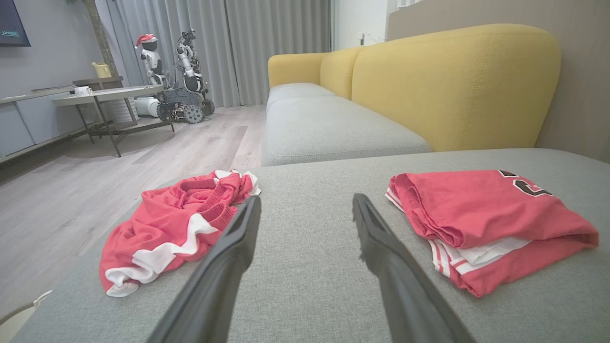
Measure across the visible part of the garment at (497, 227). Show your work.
True span ≈ 15.0 cm
Edge pixels: (473, 170), (519, 278)
Span in the image = √((519 − 473)² + (278 − 170)²) = 117 px
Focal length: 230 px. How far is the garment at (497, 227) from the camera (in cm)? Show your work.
Distance from the camera = focal length × true span ÷ span in the image = 230 × 15.0 ÷ 117 = 29.5 cm
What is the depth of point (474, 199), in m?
0.290
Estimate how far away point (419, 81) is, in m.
0.870
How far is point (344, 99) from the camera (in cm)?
150.0
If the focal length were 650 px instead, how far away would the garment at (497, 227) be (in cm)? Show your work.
Distance from the camera = focal length × true span ÷ span in the image = 650 × 15.0 ÷ 117 = 83.3 cm
